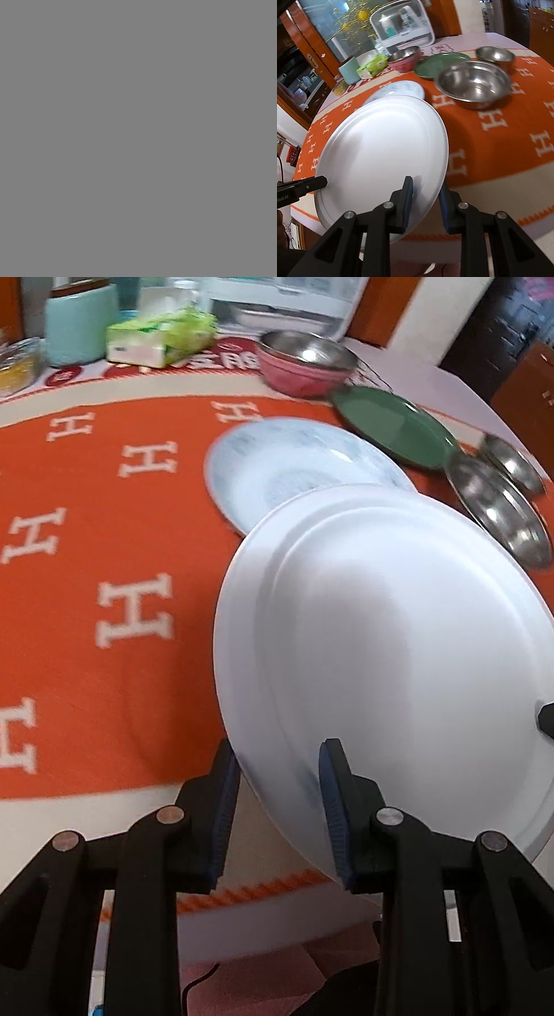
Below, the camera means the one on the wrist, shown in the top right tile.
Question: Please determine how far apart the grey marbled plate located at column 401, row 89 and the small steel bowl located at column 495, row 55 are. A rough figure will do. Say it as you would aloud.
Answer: Two hundred seventy-seven millimetres.

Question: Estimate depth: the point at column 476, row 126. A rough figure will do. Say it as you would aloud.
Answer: Two hundred six millimetres.

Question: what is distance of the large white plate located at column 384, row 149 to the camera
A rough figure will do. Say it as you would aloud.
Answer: One hundred sixty-seven millimetres.

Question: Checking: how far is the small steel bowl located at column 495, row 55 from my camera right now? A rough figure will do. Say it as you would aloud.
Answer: Two hundred forty-seven millimetres.

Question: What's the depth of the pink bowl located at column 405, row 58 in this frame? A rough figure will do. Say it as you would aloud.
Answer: Three hundred thirty-seven millimetres.

